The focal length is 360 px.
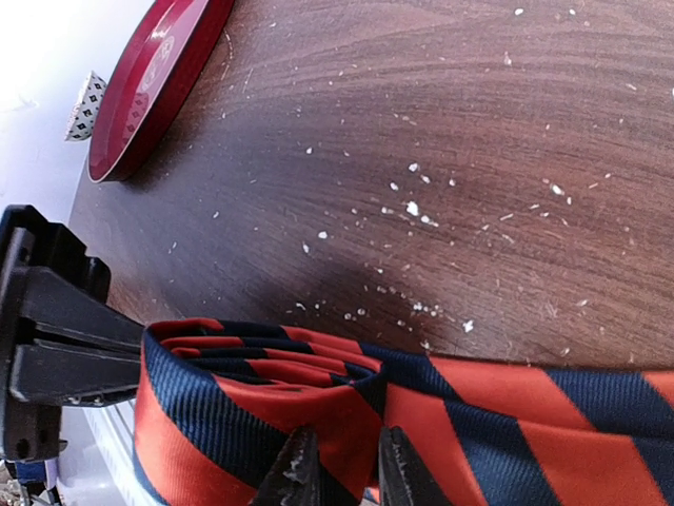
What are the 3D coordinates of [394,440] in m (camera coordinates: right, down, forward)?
(0.013, 0.047, 0.080)

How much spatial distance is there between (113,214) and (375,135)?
12.56 inches

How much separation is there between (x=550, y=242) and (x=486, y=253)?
21mm

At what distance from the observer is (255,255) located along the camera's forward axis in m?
0.168

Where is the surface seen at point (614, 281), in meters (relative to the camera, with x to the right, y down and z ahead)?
(0.076, 0.009, 0.080)

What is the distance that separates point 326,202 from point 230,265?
0.067 metres

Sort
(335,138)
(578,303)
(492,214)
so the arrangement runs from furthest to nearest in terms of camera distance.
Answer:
(335,138)
(492,214)
(578,303)

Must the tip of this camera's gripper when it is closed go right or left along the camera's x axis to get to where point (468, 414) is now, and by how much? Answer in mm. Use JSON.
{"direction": "right", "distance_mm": 35}

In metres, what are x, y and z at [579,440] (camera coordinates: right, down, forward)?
(0.063, 0.050, 0.071)

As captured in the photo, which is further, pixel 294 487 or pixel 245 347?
pixel 245 347

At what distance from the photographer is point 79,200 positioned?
1.560ft

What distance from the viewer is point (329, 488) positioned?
3.33 inches

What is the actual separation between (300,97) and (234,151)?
0.174 feet

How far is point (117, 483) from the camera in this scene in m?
0.246

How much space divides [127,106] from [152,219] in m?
0.264

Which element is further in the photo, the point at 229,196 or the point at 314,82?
the point at 229,196

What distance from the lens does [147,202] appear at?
265mm

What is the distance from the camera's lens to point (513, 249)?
0.327ft

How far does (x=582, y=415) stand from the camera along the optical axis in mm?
74

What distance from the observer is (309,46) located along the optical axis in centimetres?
17.5

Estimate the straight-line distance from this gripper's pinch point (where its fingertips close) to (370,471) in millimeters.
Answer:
17

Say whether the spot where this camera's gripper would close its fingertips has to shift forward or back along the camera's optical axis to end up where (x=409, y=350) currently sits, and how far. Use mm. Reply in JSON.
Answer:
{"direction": "forward", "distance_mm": 23}

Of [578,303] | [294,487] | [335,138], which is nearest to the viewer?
[294,487]

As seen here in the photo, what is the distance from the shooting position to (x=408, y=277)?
0.120 meters

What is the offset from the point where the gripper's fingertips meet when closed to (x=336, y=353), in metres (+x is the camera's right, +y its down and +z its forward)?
(-0.003, -0.020, 0.026)

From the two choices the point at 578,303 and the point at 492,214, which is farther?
the point at 492,214

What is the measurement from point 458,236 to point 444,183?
0.063 ft
